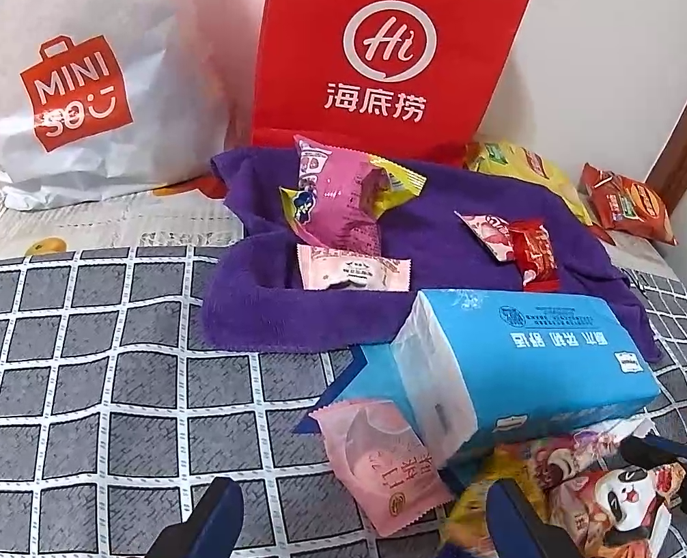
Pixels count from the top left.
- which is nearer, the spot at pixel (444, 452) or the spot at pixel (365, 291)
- The spot at pixel (444, 452).
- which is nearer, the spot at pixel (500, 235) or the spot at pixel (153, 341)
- The spot at pixel (153, 341).
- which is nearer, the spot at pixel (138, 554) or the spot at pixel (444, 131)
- The spot at pixel (138, 554).
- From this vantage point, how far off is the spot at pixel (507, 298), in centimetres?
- About 23.2 cm.
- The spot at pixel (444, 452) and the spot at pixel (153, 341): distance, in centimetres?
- About 17.5 cm.
